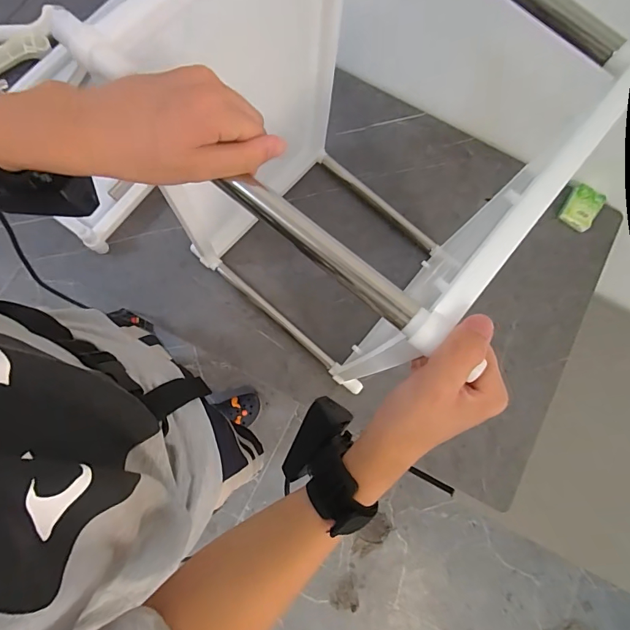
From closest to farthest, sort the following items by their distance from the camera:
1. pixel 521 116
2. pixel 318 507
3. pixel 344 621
1. pixel 318 507
2. pixel 521 116
3. pixel 344 621

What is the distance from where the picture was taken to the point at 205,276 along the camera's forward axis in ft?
2.325

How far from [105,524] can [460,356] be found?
269mm

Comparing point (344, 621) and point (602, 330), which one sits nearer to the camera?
point (344, 621)

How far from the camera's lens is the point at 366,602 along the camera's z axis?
4.151ft

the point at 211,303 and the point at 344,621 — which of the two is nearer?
the point at 211,303

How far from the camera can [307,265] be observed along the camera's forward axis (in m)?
0.740

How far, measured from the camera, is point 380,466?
11.37 inches

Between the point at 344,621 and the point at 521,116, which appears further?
the point at 344,621

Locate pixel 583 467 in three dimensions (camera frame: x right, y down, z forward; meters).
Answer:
(0.963, 0.547, 1.518)

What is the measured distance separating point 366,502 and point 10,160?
1.029ft

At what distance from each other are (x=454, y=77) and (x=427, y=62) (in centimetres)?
5.6

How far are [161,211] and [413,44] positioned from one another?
1.629 ft

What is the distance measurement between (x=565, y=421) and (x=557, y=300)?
3.665 ft

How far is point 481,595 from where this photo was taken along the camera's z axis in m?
1.292

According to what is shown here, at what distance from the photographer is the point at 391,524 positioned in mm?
1332

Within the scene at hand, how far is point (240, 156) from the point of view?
270 mm

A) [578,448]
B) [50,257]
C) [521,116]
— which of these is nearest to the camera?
[50,257]

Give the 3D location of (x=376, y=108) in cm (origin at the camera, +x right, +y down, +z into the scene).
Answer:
(11.6, -38.8, 79.3)

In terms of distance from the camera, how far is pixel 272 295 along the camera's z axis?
2.365ft

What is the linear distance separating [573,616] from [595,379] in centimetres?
81.5

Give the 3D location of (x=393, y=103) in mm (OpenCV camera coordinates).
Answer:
(149, -399, 798)

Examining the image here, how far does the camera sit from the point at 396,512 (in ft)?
4.398
